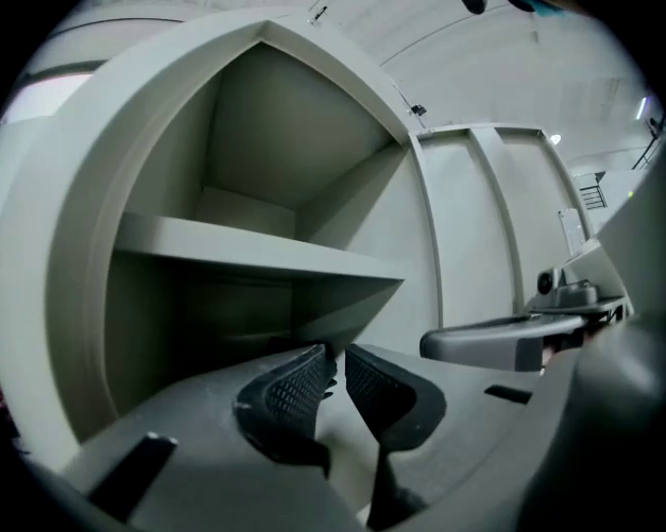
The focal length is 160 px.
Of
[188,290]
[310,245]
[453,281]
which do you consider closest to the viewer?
[310,245]

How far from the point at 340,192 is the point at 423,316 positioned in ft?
0.993

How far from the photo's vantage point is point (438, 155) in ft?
0.624

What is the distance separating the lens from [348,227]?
31.6 cm

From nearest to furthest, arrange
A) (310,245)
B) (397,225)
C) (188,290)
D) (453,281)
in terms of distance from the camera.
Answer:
(310,245) < (453,281) < (397,225) < (188,290)

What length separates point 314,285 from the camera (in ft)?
1.269

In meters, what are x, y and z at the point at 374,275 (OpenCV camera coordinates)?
(0.044, 0.010, 0.168)

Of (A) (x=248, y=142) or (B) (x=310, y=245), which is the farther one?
(A) (x=248, y=142)

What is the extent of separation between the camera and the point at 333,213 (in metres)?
0.362

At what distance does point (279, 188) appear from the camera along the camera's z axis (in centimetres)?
39.0

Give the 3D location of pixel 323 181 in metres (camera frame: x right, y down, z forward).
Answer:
(-0.023, -0.209, 0.366)

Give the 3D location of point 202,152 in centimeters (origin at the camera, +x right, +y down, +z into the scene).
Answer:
(-23.6, -20.7, 20.5)

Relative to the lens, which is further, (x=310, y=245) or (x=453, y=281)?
(x=453, y=281)

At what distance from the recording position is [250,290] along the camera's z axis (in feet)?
1.331

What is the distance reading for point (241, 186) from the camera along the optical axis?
36.7 cm

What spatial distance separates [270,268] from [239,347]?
0.393 metres

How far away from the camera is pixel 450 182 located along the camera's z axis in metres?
0.179

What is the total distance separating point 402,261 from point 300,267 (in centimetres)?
16.3

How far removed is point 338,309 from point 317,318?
0.078 meters

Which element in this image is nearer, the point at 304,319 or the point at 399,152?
the point at 399,152

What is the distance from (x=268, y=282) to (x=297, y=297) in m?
0.093

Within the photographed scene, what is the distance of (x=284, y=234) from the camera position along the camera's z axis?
0.485 metres

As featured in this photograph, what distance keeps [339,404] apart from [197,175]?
486mm
